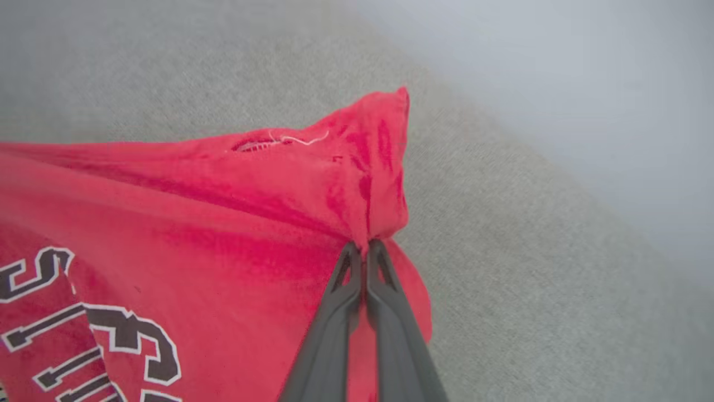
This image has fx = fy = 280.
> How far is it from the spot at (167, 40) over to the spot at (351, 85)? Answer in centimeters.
Roughly 21.1 cm
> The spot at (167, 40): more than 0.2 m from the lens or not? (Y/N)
Y
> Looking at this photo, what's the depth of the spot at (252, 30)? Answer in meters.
Roughly 0.304 m
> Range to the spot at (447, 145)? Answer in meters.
Roughly 0.262 m
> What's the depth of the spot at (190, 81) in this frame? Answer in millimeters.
Roughly 279 mm
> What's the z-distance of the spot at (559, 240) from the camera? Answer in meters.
Roughly 0.248 m
